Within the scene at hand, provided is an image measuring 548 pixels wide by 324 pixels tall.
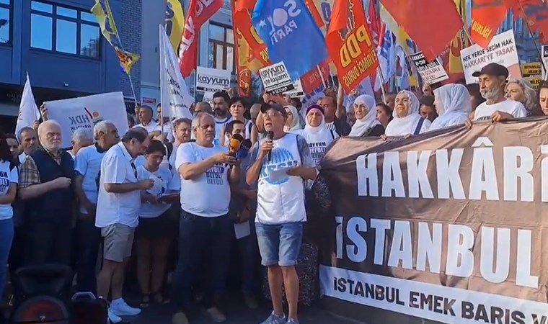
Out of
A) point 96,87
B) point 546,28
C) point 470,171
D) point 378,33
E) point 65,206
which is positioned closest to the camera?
point 470,171

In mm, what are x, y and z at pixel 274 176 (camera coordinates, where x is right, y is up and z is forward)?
(3, -120, 5504)

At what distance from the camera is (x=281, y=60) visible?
8297 millimetres

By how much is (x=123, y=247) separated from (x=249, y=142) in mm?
1547

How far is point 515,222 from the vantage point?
15.3 ft

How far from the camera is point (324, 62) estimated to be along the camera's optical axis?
27.9 feet

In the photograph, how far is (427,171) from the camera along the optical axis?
5.29 meters

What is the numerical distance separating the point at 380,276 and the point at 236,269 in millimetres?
1940

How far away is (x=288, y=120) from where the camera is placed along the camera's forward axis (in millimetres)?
7227

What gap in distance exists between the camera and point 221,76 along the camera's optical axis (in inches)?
451

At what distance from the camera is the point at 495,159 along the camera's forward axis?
15.8 ft

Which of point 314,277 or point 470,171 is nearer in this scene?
point 470,171

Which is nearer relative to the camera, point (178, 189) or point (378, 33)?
point (178, 189)

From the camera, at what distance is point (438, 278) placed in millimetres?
5129

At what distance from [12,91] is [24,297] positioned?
17331 mm

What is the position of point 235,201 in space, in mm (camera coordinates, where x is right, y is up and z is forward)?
(-380, -387, 6344)

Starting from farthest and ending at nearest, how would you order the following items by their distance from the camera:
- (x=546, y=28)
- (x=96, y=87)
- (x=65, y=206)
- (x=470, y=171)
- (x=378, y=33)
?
(x=96, y=87) → (x=378, y=33) → (x=546, y=28) → (x=65, y=206) → (x=470, y=171)

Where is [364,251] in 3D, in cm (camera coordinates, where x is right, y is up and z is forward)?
(81, -81, 578)

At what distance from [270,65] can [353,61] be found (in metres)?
1.34

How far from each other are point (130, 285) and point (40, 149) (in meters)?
2.06

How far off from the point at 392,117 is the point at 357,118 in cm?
54

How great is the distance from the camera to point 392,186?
219 inches

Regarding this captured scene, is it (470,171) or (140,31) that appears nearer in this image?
(470,171)
